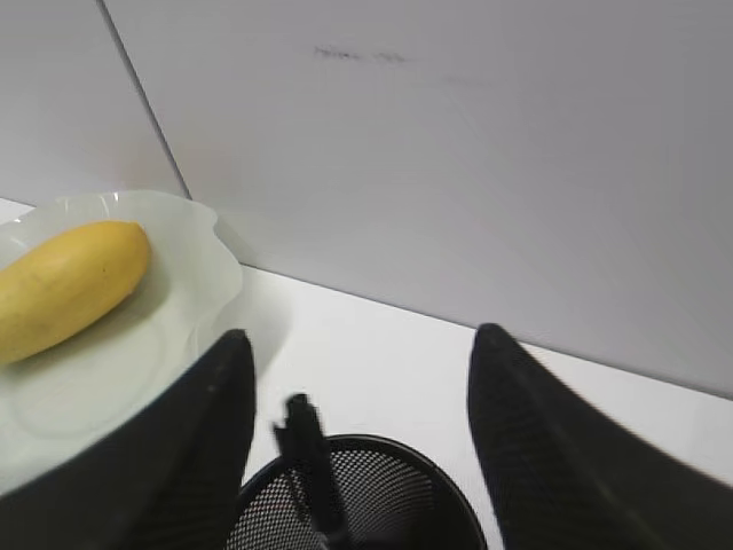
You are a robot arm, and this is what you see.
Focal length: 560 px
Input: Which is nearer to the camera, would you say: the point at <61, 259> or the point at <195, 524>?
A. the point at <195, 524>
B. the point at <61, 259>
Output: A
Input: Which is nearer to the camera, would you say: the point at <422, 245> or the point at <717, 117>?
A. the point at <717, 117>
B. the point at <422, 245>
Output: A
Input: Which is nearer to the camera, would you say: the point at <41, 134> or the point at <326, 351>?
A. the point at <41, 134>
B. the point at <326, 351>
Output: B
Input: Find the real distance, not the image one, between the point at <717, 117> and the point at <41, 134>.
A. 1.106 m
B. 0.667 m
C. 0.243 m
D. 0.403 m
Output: D
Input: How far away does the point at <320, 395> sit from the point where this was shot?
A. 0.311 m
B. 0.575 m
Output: A
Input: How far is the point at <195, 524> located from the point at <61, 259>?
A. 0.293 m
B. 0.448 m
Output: A
